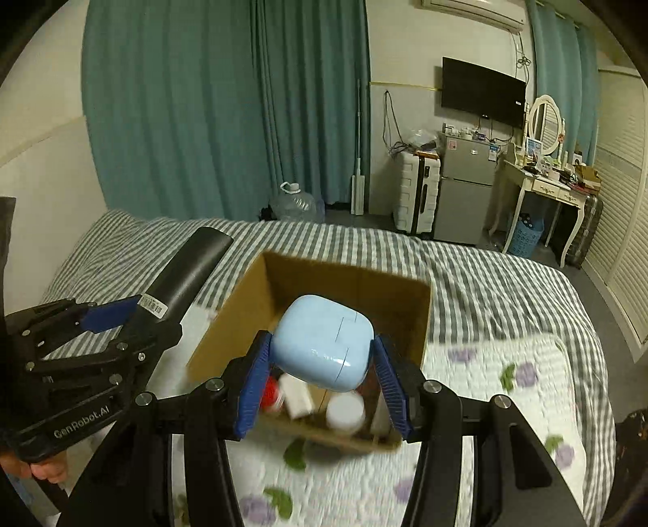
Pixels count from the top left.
Tell me the distance from the camera to point [280, 160]. (in inches) Just the number.

82.2

From the camera's viewpoint, is point [420, 433] closer in than point [362, 191]?

Yes.

Need to know if point [183, 237] is further from the camera than point [172, 105].

No.

Tell me the distance from the camera to point [283, 296]. (in inches) Just the number.

14.7

From the camera, how far is point [330, 463], in inches? Just the number.

9.0

Not the pixel distance, the real one: how far is point [420, 433] from point [330, 463], in inches? Just the number.

9.4

